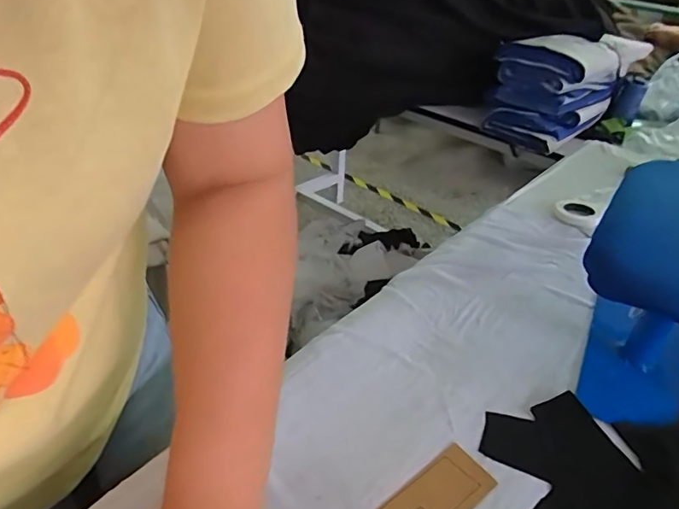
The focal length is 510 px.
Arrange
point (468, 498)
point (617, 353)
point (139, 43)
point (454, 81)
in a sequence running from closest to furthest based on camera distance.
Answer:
1. point (139, 43)
2. point (468, 498)
3. point (617, 353)
4. point (454, 81)

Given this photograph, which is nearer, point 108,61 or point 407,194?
point 108,61

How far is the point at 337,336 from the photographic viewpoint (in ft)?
1.52

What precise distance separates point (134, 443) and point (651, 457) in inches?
16.91

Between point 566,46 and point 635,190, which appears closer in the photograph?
point 635,190

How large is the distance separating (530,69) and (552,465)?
929mm

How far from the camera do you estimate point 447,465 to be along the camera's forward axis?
1.169 ft

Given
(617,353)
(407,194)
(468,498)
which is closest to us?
(468,498)

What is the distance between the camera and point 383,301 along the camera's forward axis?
0.51m

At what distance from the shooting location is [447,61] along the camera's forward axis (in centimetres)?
103.3

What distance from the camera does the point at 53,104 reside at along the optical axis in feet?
0.59

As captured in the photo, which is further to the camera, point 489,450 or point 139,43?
point 489,450

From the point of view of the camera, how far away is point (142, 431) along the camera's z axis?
0.47 m

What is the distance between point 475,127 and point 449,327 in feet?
2.48

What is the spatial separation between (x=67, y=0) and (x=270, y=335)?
0.19 m

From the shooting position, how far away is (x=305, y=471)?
342 millimetres

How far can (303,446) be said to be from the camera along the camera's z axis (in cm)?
35.5

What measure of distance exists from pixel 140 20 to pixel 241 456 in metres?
0.20

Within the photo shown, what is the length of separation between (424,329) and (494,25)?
2.926 feet

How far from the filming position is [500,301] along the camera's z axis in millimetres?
507

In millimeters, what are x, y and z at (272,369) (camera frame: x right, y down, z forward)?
(-38, 66, 291)

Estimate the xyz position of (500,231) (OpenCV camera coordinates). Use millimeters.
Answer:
(199, -28, 616)

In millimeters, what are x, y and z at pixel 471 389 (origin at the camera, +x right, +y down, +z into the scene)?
(109, 112, 413)
